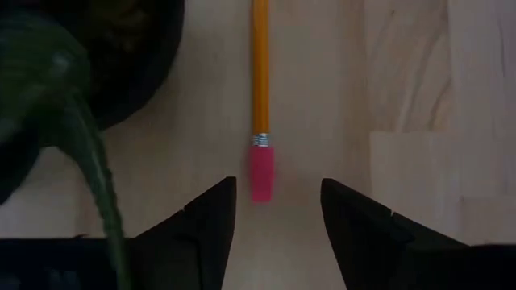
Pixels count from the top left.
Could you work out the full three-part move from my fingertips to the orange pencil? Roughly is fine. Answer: left: 1cm; up: 1cm; forward: 2cm
